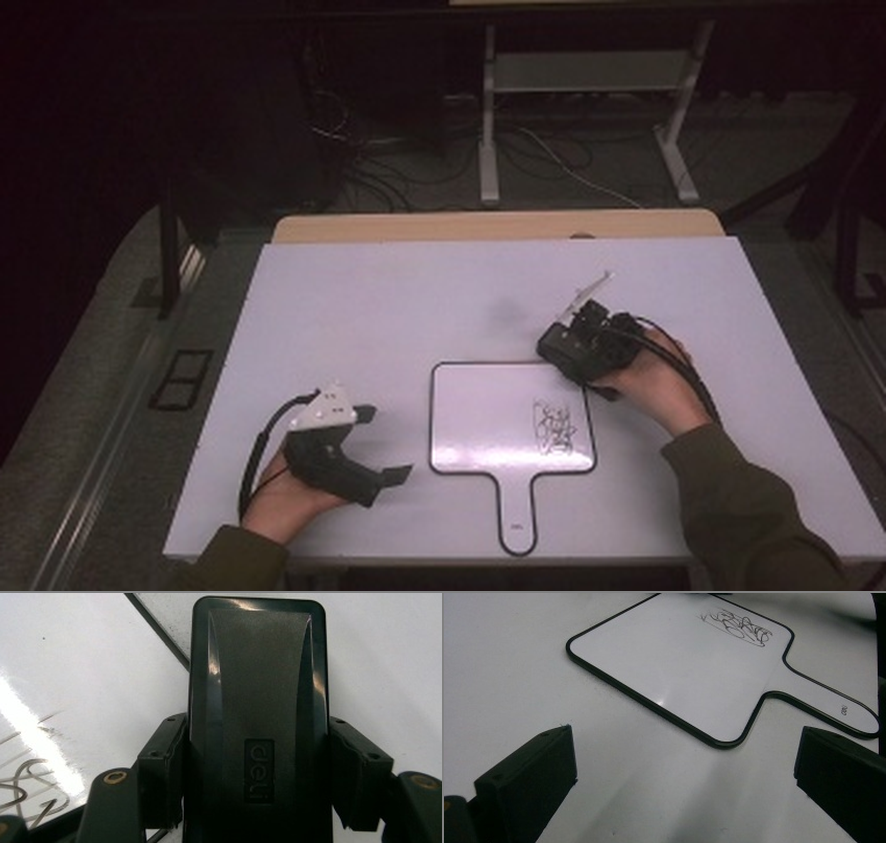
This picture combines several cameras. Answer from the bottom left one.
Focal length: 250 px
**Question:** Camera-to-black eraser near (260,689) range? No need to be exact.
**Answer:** about 76 millimetres

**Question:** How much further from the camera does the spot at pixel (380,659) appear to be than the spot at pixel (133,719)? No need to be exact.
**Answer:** about 22 millimetres

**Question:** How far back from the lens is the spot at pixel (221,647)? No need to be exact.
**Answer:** about 79 millimetres

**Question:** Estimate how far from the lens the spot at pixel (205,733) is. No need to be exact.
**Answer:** about 75 millimetres

